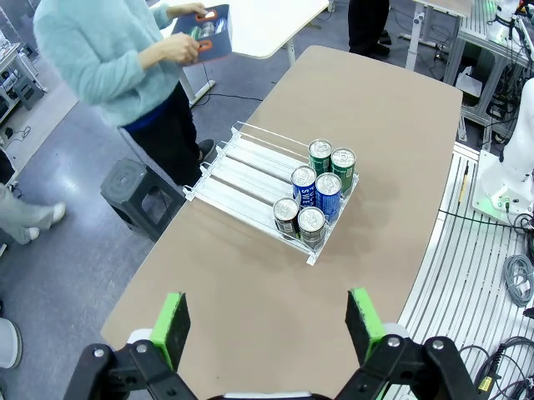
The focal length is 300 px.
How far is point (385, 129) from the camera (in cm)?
79.6
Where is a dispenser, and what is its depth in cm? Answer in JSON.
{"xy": [249, 167], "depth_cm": 79.6}
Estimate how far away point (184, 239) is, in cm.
72.7
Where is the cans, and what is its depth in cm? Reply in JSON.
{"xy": [328, 193], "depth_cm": 56.9}
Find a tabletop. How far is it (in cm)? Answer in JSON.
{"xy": [275, 283], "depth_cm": 64.4}
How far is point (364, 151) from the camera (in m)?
0.770
